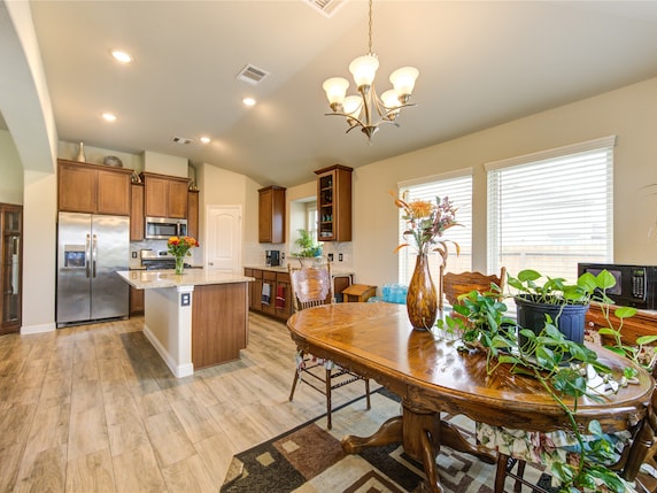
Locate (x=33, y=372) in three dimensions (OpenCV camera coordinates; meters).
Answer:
(-2.79, 1.20, 2.59)

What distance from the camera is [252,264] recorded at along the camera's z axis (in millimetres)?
6013

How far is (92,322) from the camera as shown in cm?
434

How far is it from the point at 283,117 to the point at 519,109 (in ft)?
8.32

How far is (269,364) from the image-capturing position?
2956 mm

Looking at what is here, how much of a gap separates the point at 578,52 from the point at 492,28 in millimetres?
617

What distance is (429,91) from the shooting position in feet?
8.99

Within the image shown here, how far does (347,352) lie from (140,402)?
198cm

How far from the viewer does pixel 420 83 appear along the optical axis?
2.68 m

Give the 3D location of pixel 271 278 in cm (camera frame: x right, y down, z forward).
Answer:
(-100, 56, 494)

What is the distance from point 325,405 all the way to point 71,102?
178 inches

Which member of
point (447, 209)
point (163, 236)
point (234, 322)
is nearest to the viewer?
point (447, 209)

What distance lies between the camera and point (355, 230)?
14.5 ft

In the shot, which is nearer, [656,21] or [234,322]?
[656,21]

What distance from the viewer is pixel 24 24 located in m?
1.97

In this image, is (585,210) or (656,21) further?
(585,210)

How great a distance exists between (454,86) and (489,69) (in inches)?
11.6

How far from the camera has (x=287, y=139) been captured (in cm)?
412

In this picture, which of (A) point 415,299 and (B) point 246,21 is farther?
(B) point 246,21

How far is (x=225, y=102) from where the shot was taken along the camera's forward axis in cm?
348

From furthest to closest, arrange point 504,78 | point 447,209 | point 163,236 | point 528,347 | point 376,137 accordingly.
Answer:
point 163,236
point 376,137
point 504,78
point 447,209
point 528,347

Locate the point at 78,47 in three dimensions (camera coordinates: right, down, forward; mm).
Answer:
(-2293, -1816, 2530)

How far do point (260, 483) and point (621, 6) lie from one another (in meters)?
3.41
